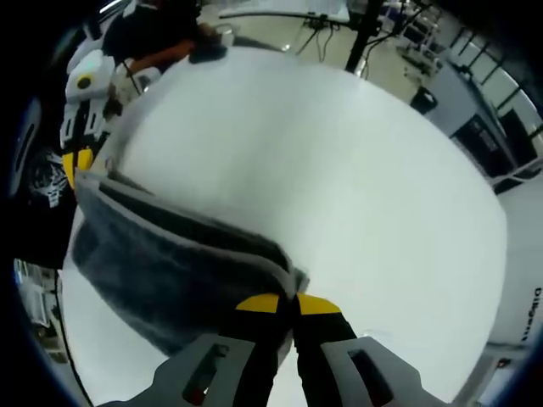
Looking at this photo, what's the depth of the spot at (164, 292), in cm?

16.4cm

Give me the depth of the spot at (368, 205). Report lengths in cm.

21.2cm

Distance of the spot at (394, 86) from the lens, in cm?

138.9cm

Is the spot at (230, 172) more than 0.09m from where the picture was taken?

yes

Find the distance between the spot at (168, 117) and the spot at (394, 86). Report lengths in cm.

224.6cm

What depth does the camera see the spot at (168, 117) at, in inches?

9.0in

